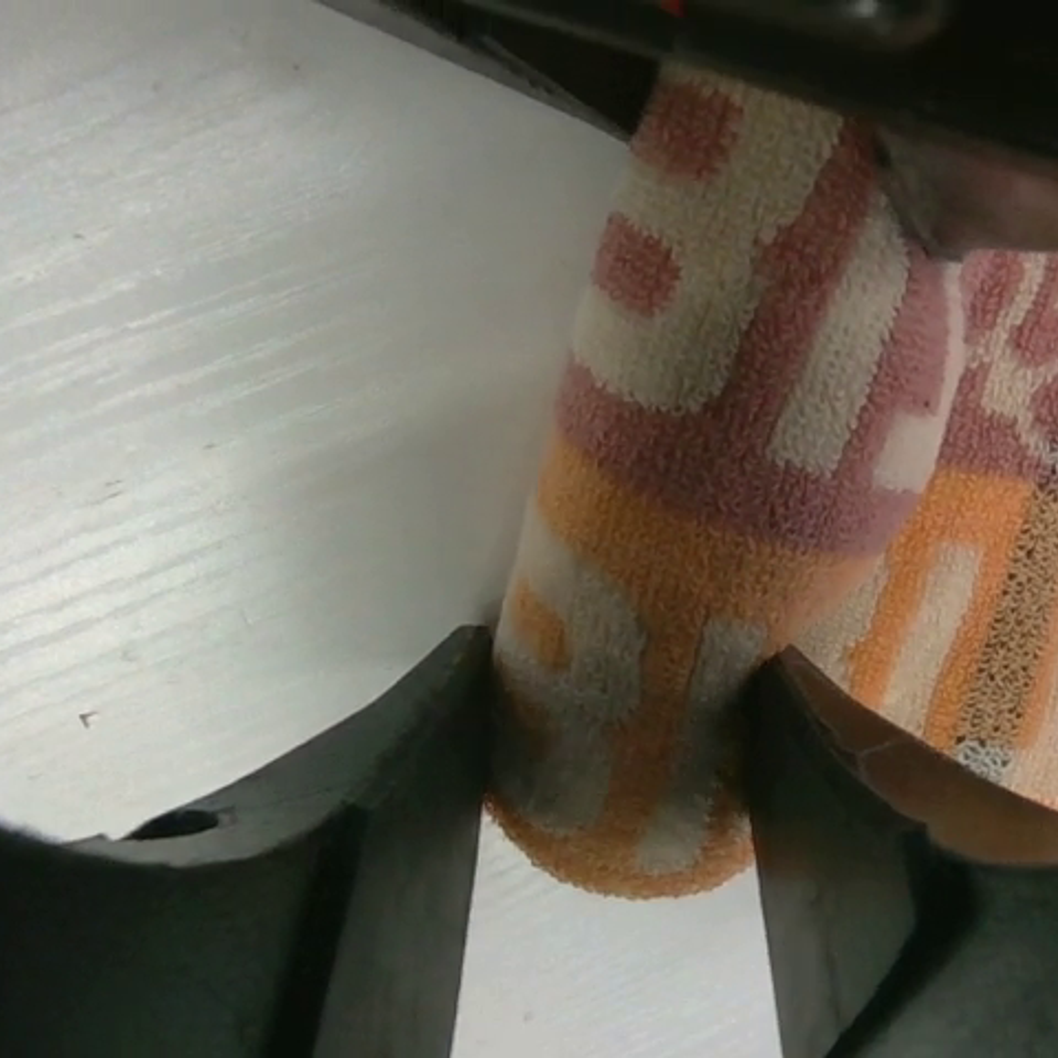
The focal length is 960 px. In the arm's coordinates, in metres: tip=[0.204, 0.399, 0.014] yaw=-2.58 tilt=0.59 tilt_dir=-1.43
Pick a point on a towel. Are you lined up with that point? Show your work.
Towel: pixel (856, 428)
Spot straight below the gripper: (611, 639)
Gap right in the image ≈ 0.021 m
Gap up in the image ≈ 0.040 m
Image right, in the arm's axes = (cos(yaw), sin(yaw)) = (cos(-2.58), sin(-2.58)) = (-0.846, -0.533)
Image up, in the arm's axes = (-sin(yaw), cos(yaw)) = (0.533, -0.846)
Move = gap right * image right + gap up * image up = 0.021 * (-0.846, -0.533) + 0.040 * (0.533, -0.846) = (0.004, -0.045) m
Goal = tip + move = (0.204, 0.399) + (0.004, -0.045) = (0.208, 0.354) m
Length of the move = sqrt(0.004^2 + (-0.045)^2) = 0.045 m
Lined up (within 0.02 m)? 0.045 >= 0.02, so no
